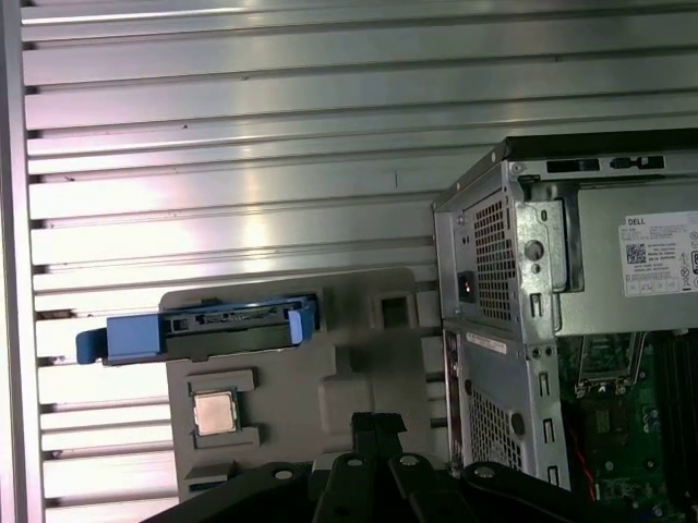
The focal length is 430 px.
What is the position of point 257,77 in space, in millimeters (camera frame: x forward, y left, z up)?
(386, 79, 169)

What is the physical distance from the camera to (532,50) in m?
0.393

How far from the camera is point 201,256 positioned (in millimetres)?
378

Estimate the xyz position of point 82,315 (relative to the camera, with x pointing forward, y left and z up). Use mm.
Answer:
(376, 231, -43)

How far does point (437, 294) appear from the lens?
379 millimetres

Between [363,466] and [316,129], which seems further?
[316,129]

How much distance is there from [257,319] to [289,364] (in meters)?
0.155

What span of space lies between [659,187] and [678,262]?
0.040 metres

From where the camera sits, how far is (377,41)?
390 millimetres

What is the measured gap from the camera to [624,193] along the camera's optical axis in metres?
0.224

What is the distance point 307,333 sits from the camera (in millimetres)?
216

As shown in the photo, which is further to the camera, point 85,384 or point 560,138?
point 85,384

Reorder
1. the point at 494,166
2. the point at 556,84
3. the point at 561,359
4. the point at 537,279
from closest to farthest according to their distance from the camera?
the point at 537,279
the point at 494,166
the point at 561,359
the point at 556,84

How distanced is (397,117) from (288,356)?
23.2 centimetres

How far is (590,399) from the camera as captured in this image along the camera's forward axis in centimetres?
35.9

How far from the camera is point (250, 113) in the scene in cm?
38.4

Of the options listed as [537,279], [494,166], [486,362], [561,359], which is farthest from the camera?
[561,359]

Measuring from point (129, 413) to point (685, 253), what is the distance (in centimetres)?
41.5

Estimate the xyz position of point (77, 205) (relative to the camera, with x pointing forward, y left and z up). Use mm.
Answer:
(378, 237, 54)

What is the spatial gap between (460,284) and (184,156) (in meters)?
0.263

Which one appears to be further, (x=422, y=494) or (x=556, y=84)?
(x=556, y=84)

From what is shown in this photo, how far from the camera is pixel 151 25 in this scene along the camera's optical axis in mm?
386

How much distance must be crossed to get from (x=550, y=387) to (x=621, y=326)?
0.178ft
